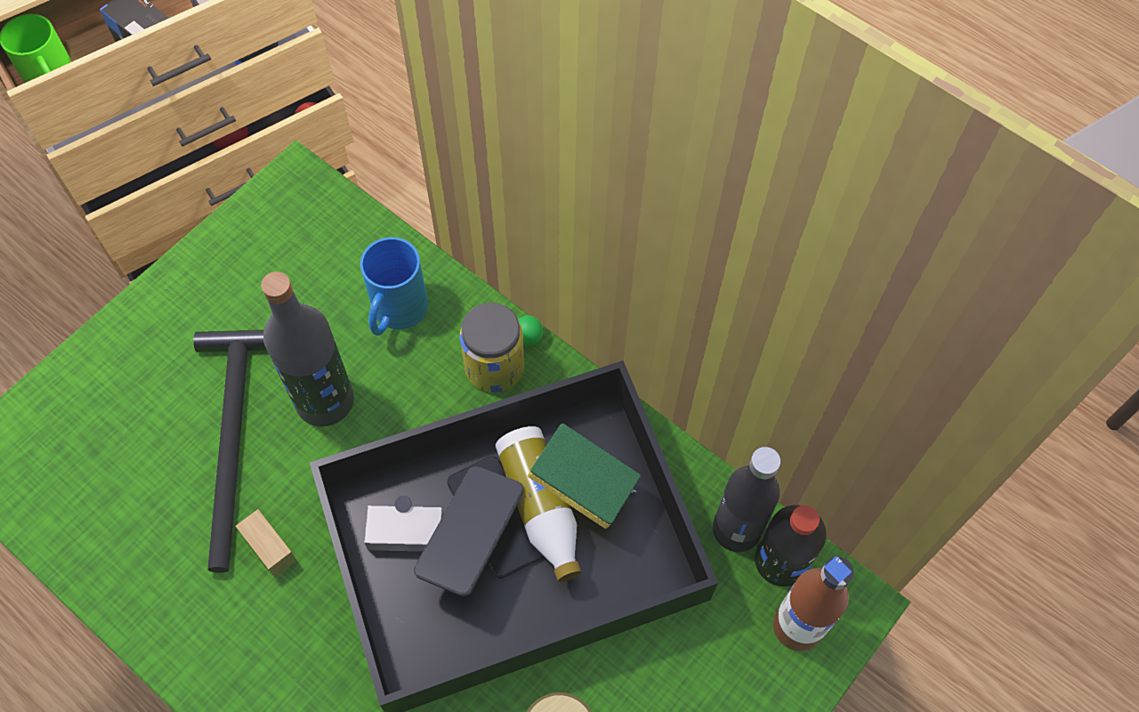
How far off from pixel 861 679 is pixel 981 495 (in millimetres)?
677

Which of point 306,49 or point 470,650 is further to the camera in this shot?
point 306,49

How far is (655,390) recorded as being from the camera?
2.138 metres

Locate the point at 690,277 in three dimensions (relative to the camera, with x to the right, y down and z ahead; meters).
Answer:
(0.175, -0.113, 1.746)

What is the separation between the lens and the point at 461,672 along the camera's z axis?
1.334 metres

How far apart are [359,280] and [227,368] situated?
21.2cm

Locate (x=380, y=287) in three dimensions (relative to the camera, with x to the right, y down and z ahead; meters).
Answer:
(-0.235, -0.086, 1.506)

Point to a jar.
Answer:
(492, 347)

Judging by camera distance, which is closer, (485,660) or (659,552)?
(485,660)

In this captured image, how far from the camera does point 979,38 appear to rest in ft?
9.317

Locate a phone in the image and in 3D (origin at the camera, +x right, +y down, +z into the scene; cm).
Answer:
(469, 530), at (-11.7, 20.4, 141.3)

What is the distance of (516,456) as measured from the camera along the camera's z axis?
1460mm

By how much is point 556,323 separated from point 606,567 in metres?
0.828

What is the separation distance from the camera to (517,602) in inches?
56.76

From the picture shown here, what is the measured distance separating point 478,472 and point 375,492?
14.3cm

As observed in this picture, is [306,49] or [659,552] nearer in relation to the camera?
[659,552]

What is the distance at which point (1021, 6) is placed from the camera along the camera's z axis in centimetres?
288.4

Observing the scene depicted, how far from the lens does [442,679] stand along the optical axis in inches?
52.39

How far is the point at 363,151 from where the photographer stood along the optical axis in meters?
2.683
